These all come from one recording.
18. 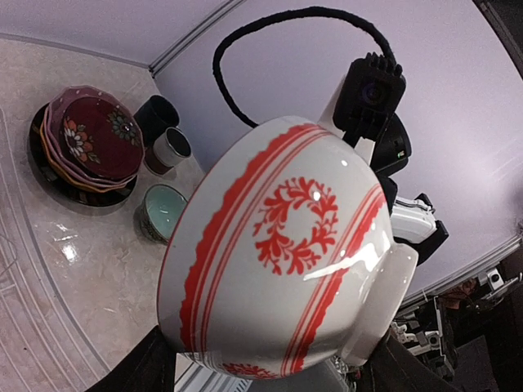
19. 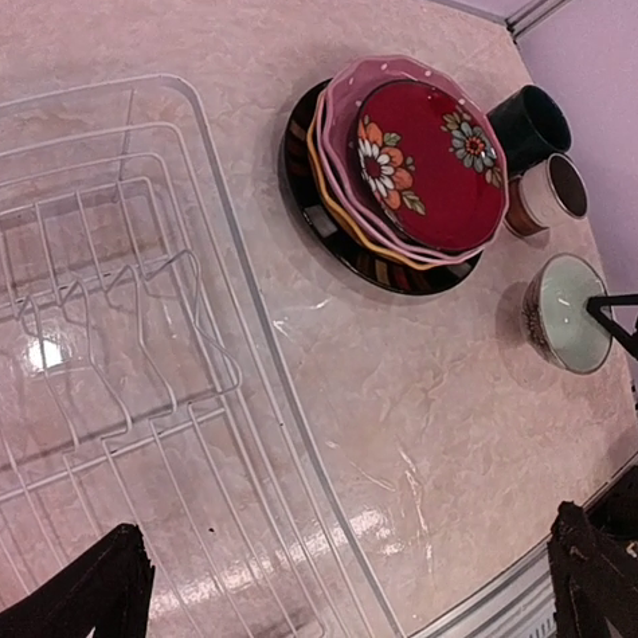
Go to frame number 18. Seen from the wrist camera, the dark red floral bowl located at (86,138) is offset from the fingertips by 0.277 m left.
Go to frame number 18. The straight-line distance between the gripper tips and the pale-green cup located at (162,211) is 0.450 m.
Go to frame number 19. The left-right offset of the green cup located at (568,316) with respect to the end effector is 0.233 m right.
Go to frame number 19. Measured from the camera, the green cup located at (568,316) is 0.449 m away.
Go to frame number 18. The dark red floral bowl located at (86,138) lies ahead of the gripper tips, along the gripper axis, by 0.331 m.
